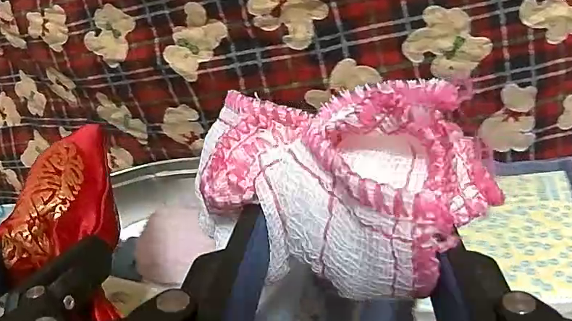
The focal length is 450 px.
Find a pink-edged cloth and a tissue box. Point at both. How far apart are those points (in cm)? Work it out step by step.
Pink-edged cloth: at (366, 186), depth ≈ 10.2 cm
Tissue box: at (536, 235), depth ≈ 22.2 cm
Offset in the image plane ≈ 11.5 cm
Depth offset = 22.2 − 10.2 = 12.0 cm
Total distance = √(offset in the image plane² + depth offset²) = √(11.5² + 12.0²) = 16.6 cm
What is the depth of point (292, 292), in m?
0.21
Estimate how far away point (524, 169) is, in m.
0.39
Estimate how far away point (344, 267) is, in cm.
10.6
